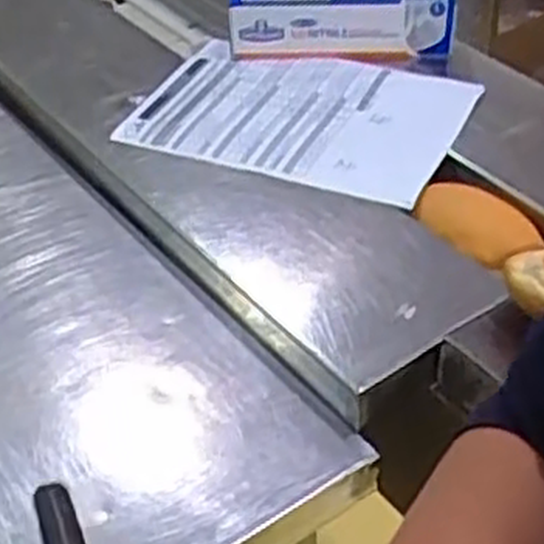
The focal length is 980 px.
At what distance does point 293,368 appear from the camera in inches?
29.08

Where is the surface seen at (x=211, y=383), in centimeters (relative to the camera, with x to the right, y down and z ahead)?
(-4.6, 8.4, 73.2)

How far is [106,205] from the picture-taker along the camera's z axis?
903 mm

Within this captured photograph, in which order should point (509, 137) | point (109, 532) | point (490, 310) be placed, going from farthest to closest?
point (509, 137) → point (490, 310) → point (109, 532)

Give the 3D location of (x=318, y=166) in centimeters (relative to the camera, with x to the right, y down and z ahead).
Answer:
(4.0, -9.1, 85.3)

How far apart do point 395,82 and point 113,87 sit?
27.6 centimetres

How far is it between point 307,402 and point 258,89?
1.216ft

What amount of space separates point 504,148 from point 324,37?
22.1 cm

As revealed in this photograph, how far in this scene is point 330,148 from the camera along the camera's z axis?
2.856 feet

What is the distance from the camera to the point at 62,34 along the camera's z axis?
1129mm

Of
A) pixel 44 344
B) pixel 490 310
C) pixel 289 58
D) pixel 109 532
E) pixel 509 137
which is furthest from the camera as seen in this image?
pixel 289 58

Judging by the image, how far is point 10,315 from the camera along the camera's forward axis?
0.803 meters

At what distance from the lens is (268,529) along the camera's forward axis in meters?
0.638

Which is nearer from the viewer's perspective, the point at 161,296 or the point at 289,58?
the point at 161,296

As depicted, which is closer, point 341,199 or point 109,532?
point 109,532

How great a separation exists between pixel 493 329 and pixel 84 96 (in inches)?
19.33

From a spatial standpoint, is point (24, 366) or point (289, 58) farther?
point (289, 58)

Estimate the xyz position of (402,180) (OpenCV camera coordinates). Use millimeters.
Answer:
(111, -78, 835)

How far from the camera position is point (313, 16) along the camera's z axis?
0.960 meters

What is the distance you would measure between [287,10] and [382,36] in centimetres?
9.6

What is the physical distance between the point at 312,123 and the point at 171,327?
0.805 ft

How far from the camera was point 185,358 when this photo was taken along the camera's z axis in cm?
75.7

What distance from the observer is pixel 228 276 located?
794mm
